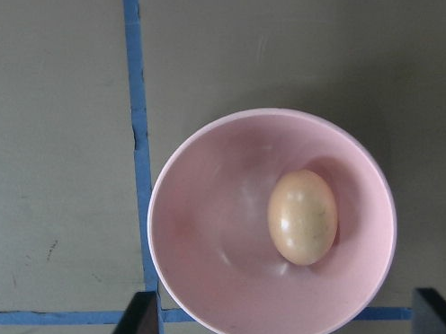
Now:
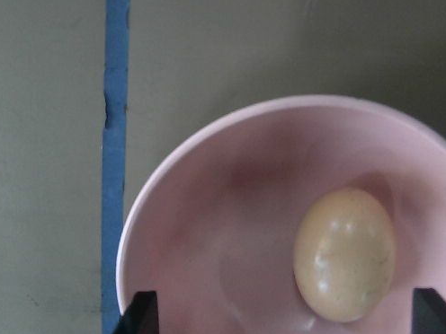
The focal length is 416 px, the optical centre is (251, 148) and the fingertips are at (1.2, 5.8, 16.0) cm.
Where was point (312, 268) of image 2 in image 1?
[279, 228]
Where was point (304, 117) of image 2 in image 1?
[259, 123]
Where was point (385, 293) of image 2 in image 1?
[332, 240]
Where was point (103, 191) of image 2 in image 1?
[138, 193]
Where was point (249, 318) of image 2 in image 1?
[243, 269]
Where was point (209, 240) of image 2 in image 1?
[212, 216]
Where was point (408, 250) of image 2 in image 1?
[351, 210]
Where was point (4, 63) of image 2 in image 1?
[67, 114]
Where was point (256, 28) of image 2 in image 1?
[227, 70]
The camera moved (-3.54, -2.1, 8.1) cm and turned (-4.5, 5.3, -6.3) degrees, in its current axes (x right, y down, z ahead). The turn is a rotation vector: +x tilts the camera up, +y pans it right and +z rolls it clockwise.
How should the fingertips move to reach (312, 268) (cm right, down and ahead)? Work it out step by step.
In image 1: (279, 228)
Lens distortion: small
Without the rotation = (279, 228) rotated by (4.5, -5.3, 6.3) degrees = (233, 195)
Disparity in x = 233 - 312 = -79 px
Pixels from centre = 233 - 251 = -18 px
Depth = (focal length × move right - pixels from centre × move ahead) / disparity = (416 × (-3.54) - (-18) × 8.1) / (-79) = (-1472.64 - (-145.8)) / (-79) = -1326.84 / (-79) = 16.8 cm
Right of the camera = (x - centre x) × depth / focal length = (312 - 251) × 16.8 / 416 = 2.5 cm
Down from the camera = (y - centre y) × depth / focal length = (268 - 148) × 16.8 / 416 = 4.8 cm
Offset = (right, down, depth) - fingertips = (2.5, 4.8, 16.8) - (1.2, 5.8, 16.0) = (1.3, -1.0, 0.8) cm
Would the fingertips close on that exact spot? maybe
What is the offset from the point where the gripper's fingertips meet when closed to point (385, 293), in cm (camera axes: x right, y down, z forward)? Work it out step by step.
In image 1: (332, 240)
Lens distortion: small
Without the rotation = (332, 240) rotated by (4.5, -5.3, 6.3) degrees = (283, 211)
Disparity in x = 283 - 385 = -102 px
Pixels from centre = 283 - 251 = 32 px
Depth = (focal length × move right - pixels from centre × move ahead) / disparity = (416 × (-3.54) - 32 × 8.1) / (-102) = (-1472.64 - 259.2) / (-102) = -1731.84 / (-102) = 17.0 cm
Right of the camera = (x - centre x) × depth / focal length = (385 - 251) × 17.0 / 416 = 5.5 cm
Down from the camera = (y - centre y) × depth / focal length = (293 - 148) × 17.0 / 416 = 5.9 cm
Offset = (right, down, depth) - fingertips = (5.5, 5.9, 17.0) - (1.2, 5.8, 16.0) = (4.3, 0.1, 1.0) cm
Would the fingertips close on that exact spot? maybe
